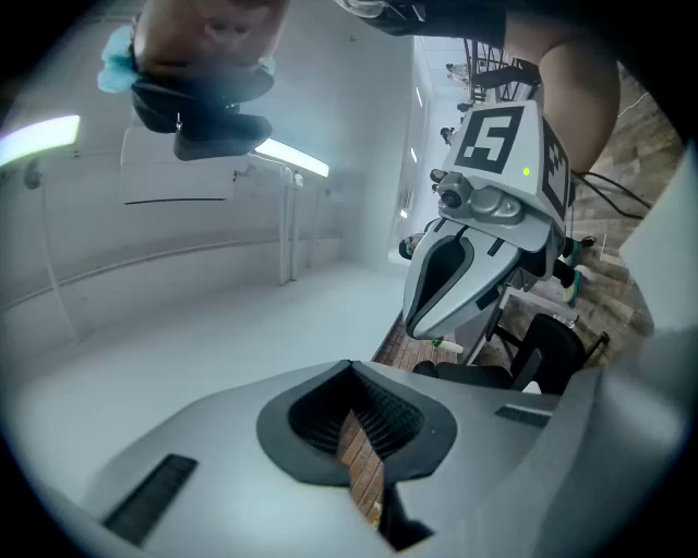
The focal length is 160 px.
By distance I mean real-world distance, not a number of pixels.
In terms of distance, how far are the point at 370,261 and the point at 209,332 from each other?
9.342 feet

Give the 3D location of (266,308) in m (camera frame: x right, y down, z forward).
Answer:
(-0.735, 0.255, 1.368)

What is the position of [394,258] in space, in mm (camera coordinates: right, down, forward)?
(909, -436, 3215)

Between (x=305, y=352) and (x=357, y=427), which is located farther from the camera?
(x=305, y=352)

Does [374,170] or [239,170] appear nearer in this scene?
[239,170]

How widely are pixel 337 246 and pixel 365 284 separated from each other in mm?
1297

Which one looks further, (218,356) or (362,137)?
(362,137)

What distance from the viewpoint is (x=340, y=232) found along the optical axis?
331.6 cm

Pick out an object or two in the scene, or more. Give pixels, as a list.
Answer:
- wooden floor [359, 462]

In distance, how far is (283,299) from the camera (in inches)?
61.76

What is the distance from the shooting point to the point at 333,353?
1030mm

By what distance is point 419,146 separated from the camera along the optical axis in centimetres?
320.2

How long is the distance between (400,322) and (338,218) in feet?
7.463

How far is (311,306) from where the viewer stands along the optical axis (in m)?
1.536

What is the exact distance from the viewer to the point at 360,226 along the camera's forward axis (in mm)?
3155

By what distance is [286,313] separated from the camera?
1.362m

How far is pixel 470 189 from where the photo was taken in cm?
10.4

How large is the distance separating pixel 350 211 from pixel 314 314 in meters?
2.409
